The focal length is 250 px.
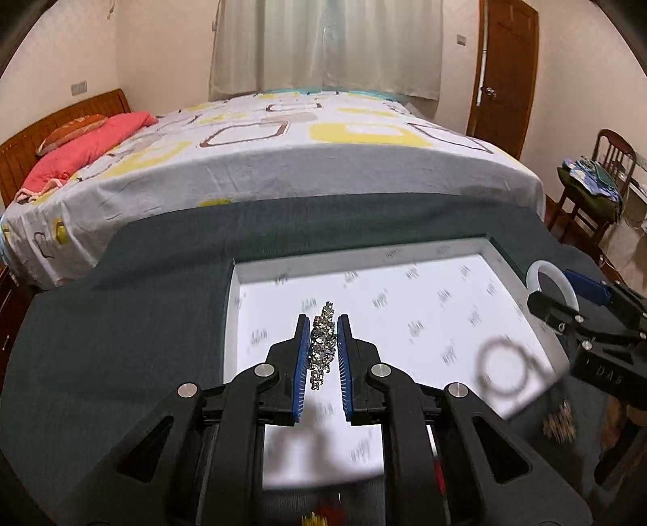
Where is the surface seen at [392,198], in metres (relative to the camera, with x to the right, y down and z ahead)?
(0.123, -0.112, 0.426)

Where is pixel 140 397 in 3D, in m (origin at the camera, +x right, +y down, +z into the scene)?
(-0.169, 0.125, 0.157)

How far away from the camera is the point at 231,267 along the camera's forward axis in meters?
0.241

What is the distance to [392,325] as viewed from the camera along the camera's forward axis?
22.7cm

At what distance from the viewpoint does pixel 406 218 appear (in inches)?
15.09

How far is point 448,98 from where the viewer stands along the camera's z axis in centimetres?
150.1

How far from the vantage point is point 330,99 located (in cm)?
107.9

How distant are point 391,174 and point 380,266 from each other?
24.4 cm

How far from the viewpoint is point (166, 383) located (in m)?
0.173

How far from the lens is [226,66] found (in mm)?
1210

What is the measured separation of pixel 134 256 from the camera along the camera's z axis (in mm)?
314

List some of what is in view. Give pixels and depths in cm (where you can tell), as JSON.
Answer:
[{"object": "dark round table", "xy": [101, 344]}, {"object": "bangle", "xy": [559, 278]}, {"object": "shallow white-lined tray", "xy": [239, 271], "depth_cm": 25.1}, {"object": "chair", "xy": [585, 197]}]

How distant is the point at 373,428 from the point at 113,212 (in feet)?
2.073

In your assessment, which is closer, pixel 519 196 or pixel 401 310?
pixel 401 310

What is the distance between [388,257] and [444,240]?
0.078 metres

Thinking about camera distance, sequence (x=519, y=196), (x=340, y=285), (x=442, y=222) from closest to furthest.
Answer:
(x=340, y=285) < (x=442, y=222) < (x=519, y=196)

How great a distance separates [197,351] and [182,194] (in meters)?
0.351
